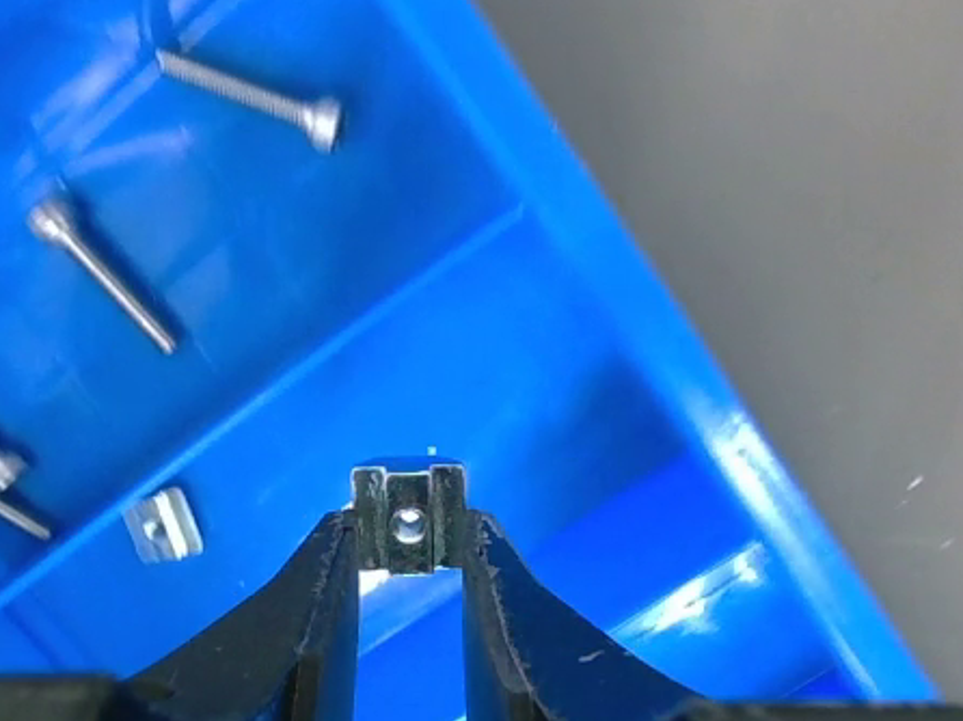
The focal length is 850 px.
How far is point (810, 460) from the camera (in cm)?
23.0
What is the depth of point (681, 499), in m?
0.21
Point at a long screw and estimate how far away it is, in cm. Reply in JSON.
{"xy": [55, 227], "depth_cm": 21.3}
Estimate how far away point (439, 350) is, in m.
0.22
